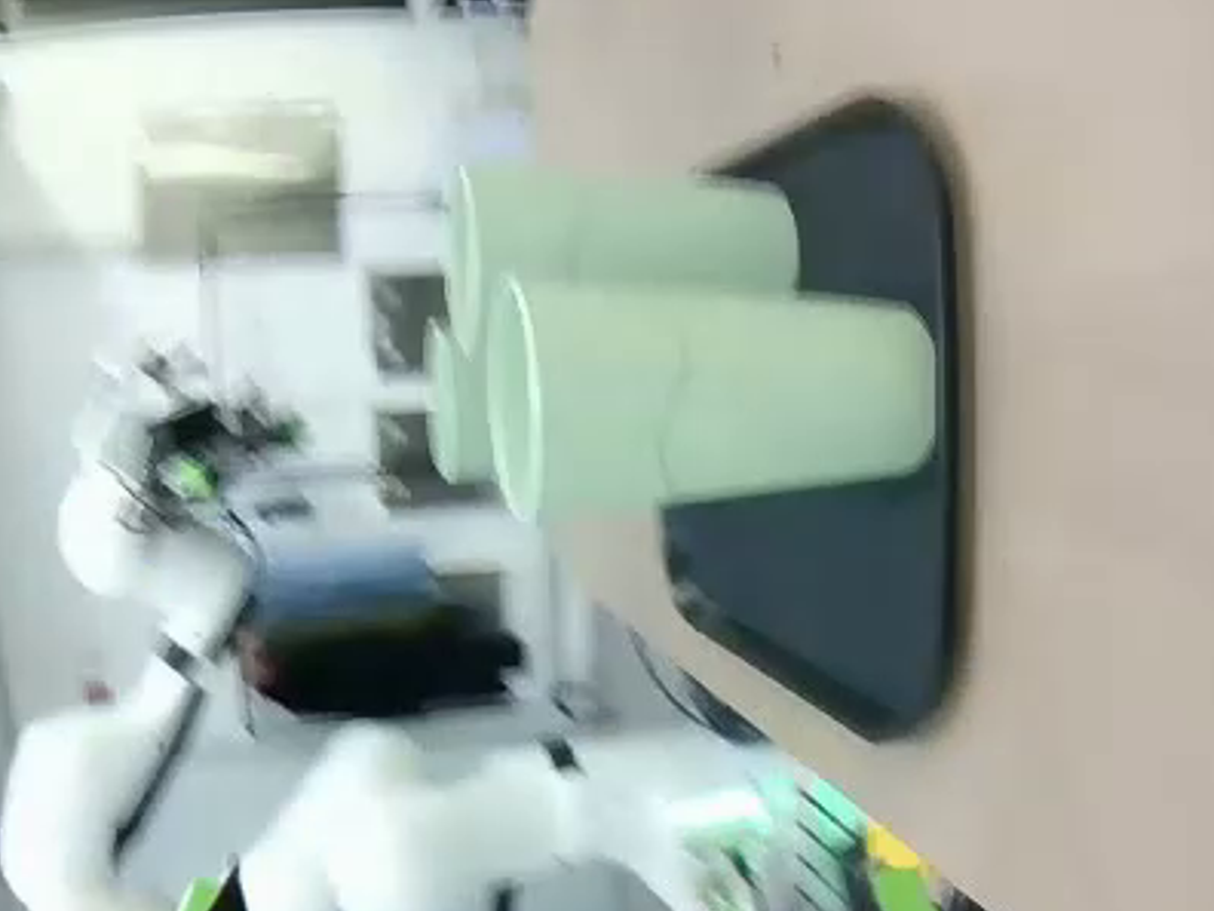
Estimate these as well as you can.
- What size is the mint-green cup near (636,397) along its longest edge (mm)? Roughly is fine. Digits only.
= 174
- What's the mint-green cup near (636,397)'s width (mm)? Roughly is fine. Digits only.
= 74
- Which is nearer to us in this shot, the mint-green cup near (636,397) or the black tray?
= mint-green cup
